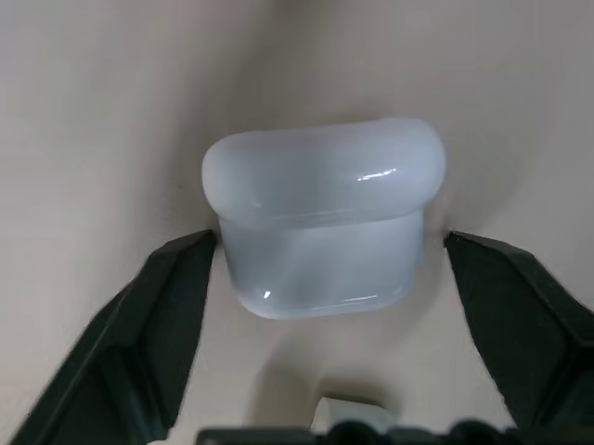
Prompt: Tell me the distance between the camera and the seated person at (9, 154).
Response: I can't find the seated person in this picture.

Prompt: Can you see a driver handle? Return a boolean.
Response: false

